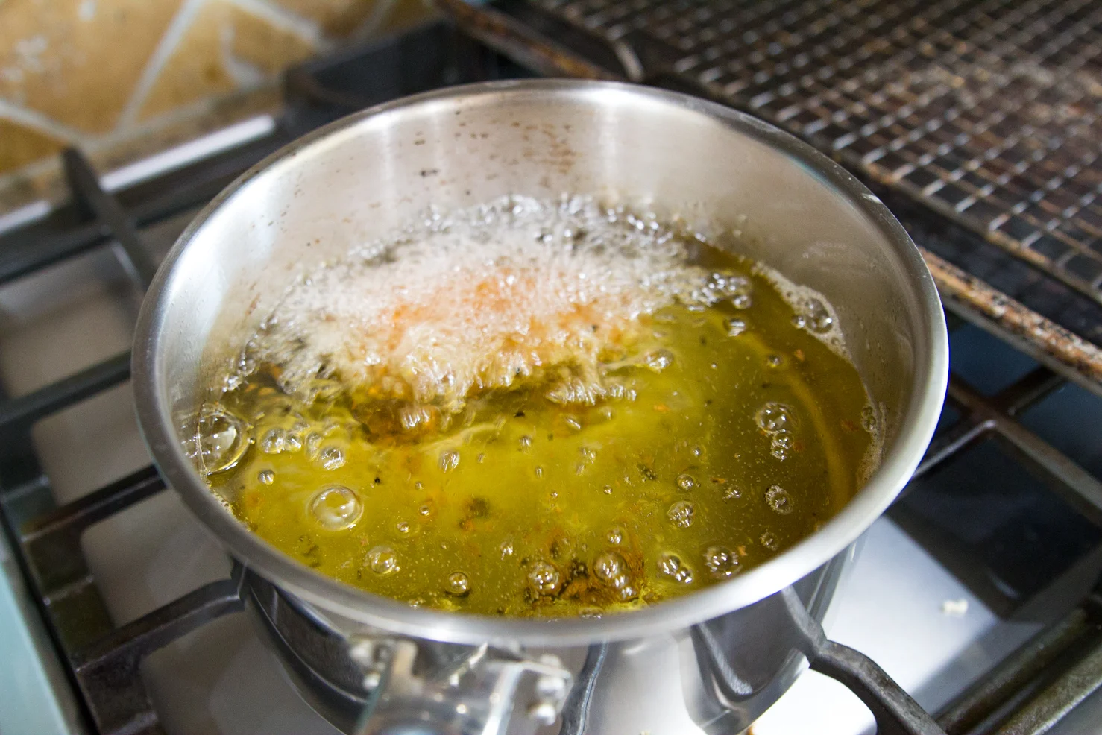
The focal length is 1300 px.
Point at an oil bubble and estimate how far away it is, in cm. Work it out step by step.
Pixel: (218, 440)
Opposite edges: (209, 474), (226, 410)
Span in the image = √((226 - 209)² + (474 - 410)²) = 66 px
True span ≈ 1.6 cm
Depth = focal length × true span / span in the image = 1300 × 1.6 / 66 = 31.5 cm
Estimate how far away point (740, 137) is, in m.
0.329
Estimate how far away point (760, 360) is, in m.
0.338
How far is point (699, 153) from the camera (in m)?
0.342
